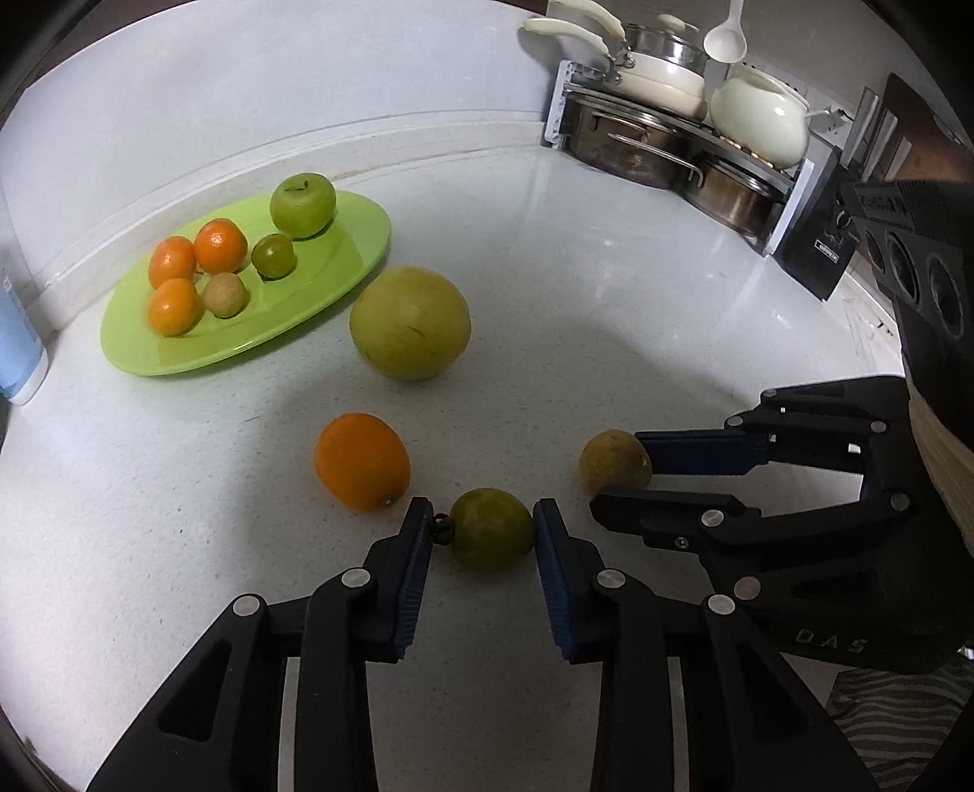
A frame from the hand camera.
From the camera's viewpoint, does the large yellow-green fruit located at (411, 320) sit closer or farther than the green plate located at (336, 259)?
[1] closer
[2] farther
[1] closer

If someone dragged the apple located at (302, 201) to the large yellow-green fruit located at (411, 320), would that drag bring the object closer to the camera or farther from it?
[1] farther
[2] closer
[2] closer

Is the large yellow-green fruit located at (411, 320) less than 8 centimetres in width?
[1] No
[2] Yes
[2] Yes

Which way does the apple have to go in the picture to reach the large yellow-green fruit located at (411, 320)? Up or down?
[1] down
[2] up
[1] down

